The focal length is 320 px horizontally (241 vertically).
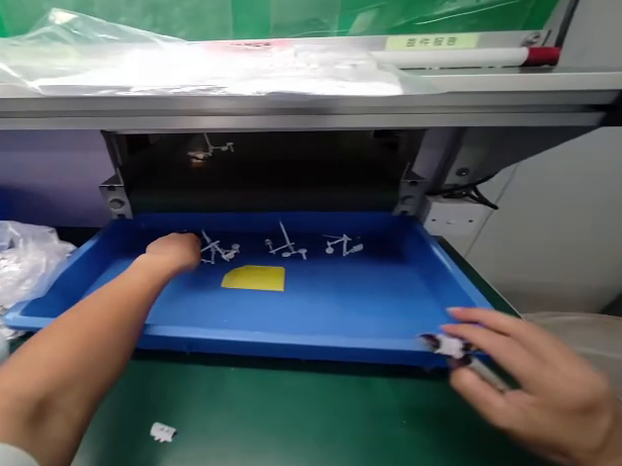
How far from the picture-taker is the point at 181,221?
0.664 m

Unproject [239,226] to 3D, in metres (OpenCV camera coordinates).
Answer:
(-0.154, -0.017, 0.661)

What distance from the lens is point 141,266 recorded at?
1.161 ft

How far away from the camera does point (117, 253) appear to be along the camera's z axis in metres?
0.543

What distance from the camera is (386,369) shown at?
41.3 cm

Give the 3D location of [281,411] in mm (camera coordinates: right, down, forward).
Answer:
(-35, 241, 346)

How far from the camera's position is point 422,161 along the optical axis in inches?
23.53

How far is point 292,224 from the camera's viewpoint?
27.14 inches

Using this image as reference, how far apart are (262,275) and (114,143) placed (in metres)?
0.430

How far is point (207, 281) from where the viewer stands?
50.9cm

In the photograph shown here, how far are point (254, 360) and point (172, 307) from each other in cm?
15.1

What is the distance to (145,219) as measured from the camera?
2.122 feet

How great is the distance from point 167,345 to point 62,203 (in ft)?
1.386

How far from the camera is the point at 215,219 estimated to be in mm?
675

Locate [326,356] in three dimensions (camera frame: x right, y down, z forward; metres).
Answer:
(0.013, 0.186, 0.393)
